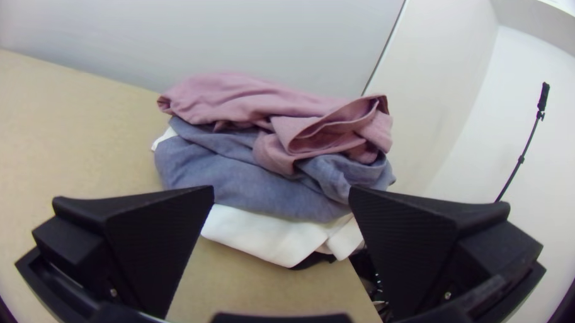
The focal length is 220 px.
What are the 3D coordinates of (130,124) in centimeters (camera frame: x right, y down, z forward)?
(-27.5, -5.7, 30.3)

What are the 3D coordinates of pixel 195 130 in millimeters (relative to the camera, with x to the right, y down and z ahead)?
(-109, -36, 240)

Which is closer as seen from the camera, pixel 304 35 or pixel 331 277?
pixel 331 277

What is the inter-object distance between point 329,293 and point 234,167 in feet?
0.583

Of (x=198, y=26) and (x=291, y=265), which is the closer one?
(x=291, y=265)

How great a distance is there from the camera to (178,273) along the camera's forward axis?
0.231 ft

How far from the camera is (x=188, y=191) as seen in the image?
3.22 inches

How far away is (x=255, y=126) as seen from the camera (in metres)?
0.216

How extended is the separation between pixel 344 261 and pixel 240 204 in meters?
0.170

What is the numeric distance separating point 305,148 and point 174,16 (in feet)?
1.746

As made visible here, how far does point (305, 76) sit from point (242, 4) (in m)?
0.292

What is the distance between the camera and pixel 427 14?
582 mm

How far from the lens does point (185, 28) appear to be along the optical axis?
44.1 centimetres

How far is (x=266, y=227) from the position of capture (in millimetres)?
194

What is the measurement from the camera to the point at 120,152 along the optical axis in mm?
242

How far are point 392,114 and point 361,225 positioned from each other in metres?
0.861

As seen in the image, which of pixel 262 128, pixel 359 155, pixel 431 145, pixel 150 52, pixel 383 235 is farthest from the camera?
pixel 431 145

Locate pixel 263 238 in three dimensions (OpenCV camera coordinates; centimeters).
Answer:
(-2.2, 7.3, 19.5)

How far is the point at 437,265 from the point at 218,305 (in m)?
0.180

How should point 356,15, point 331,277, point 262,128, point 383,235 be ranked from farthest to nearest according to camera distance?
point 356,15 → point 331,277 → point 262,128 → point 383,235

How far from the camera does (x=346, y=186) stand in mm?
156

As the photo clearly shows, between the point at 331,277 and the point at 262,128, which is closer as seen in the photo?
the point at 262,128

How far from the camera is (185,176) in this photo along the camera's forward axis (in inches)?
8.71
